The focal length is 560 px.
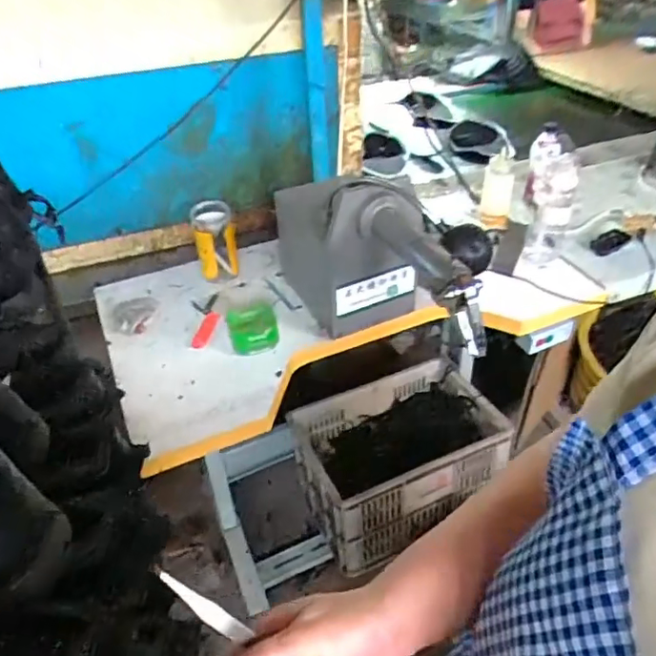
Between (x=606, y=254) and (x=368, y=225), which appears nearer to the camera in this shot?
(x=368, y=225)

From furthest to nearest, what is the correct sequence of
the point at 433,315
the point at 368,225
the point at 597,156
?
the point at 597,156
the point at 433,315
the point at 368,225

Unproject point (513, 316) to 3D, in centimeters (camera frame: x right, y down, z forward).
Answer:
(40.2, -2.6, 121.5)

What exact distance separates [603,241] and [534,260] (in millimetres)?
209

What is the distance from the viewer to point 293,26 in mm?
1361

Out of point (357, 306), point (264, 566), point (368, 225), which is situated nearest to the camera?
point (368, 225)

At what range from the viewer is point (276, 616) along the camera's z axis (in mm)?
368

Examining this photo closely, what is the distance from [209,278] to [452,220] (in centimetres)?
70.6

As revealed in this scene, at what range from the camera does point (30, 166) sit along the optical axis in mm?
1554

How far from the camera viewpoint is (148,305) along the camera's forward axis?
130.4cm

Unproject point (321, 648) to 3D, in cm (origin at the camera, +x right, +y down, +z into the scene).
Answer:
(-0.4, 20.0, 34.9)

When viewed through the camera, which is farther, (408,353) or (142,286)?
(408,353)

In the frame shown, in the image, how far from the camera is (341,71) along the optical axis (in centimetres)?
159.1

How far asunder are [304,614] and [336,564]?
135.1 cm

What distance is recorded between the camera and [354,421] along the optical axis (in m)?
1.802

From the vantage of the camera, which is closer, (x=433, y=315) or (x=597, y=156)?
(x=433, y=315)

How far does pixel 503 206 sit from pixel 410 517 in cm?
89.1

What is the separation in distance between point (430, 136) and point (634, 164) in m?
0.796

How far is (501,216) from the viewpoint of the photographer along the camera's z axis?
1506 millimetres

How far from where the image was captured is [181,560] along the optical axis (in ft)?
5.195

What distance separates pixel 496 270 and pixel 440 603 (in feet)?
3.418

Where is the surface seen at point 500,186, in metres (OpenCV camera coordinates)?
(0.447, -0.368, 1.454)

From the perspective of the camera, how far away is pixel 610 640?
0.227 m
